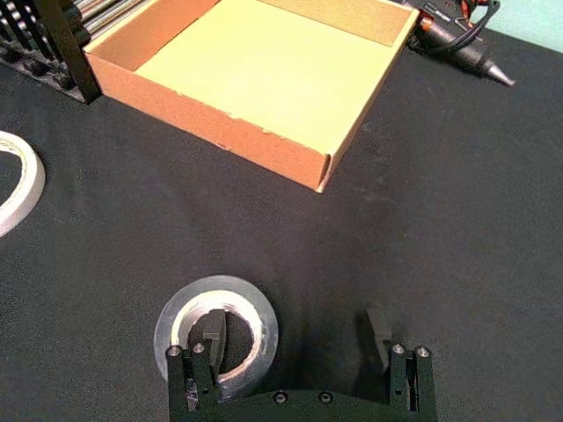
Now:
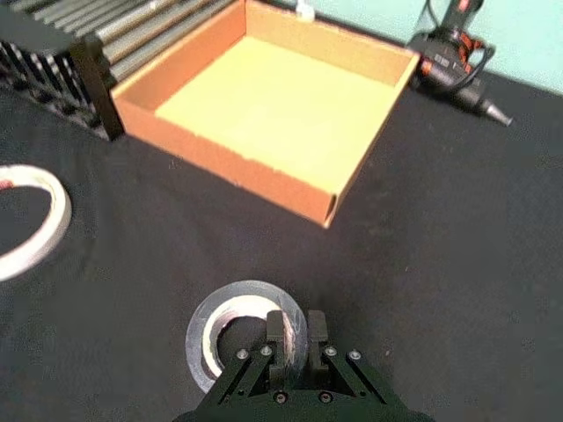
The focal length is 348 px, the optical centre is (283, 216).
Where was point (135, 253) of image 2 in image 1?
[115, 222]
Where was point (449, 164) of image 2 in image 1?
[449, 127]
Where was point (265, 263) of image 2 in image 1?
[254, 231]
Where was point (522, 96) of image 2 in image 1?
[527, 56]
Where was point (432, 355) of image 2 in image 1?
[431, 324]
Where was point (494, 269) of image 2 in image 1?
[496, 235]
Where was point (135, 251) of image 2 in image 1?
[114, 219]
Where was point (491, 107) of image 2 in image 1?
[493, 68]
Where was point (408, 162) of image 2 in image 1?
[406, 125]
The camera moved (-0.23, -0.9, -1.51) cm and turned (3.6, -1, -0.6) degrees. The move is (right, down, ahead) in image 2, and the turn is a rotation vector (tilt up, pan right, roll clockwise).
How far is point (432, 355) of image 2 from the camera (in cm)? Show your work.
In image 1: (431, 324)
Lens distortion: small
Without the rotation = (431, 324) rotated by (-3.6, 1, 0.6) degrees = (440, 351)
Parallax in x = 440 - 432 = 8 px, too small to triangulate
Depth ≈ 20.8 cm
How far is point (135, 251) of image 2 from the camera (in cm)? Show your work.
In image 1: (114, 219)
Lens distortion: small
Without the rotation = (114, 219) rotated by (-3.6, 1, 0.6) degrees = (121, 239)
Parallax in x = 121 - 135 = -14 px
Pixels from centre = 121 - 283 = -162 px
Depth = (focal length · move right - pixels from centre · move ahead) / parallax = (348 · (-0.23) - (-162) · (-1.51)) / (-14) = (-80.04 - 244.62) / (-14) = -324.66 / (-14) = 23.2 cm
